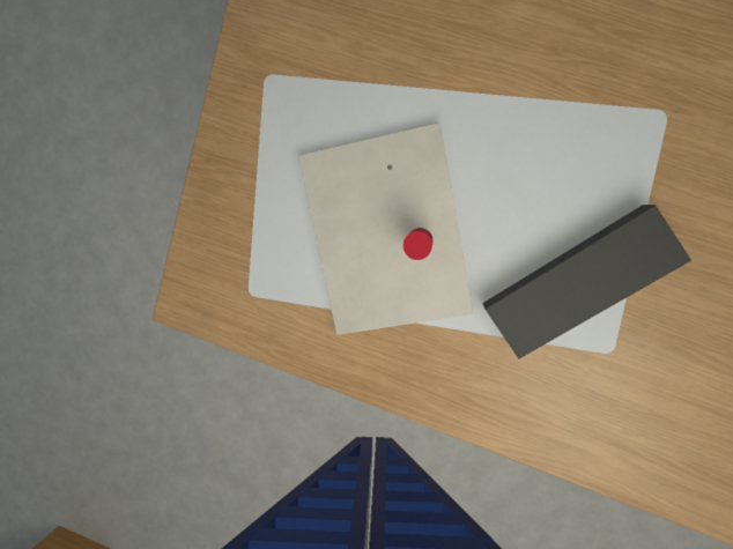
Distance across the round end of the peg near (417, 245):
1.1 inches
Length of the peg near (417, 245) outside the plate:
2.2 inches
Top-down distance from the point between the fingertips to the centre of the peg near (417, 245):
1.2 inches
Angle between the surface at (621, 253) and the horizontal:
0°
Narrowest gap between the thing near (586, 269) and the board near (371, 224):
0.5 inches
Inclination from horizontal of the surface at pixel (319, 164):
0°
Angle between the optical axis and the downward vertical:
13°
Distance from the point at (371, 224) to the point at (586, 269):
9.0 inches
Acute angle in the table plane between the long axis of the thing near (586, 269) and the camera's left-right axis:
35°
